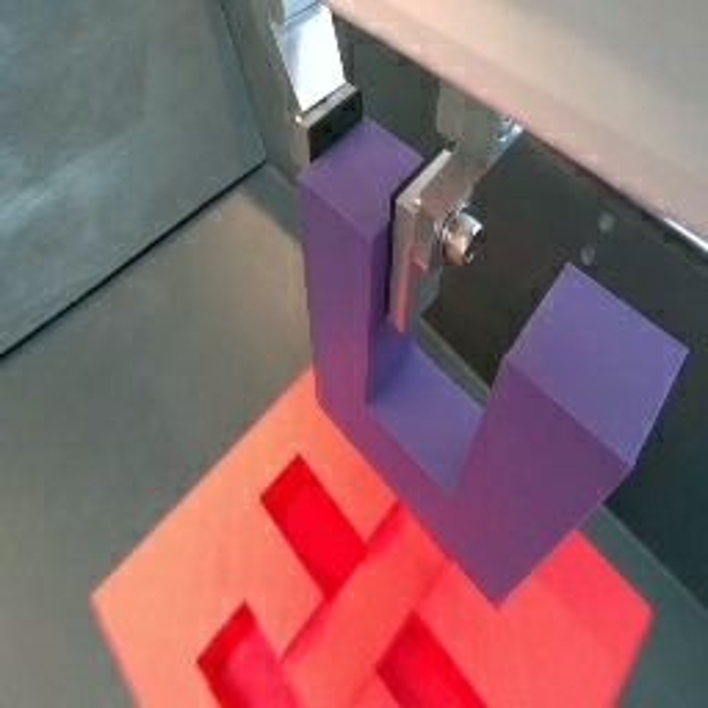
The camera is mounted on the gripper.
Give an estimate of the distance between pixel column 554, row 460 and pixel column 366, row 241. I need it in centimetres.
Close to 6.5 centimeters.

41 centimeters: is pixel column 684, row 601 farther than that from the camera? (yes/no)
No.

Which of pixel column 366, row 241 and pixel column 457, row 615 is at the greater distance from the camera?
Farther: pixel column 457, row 615

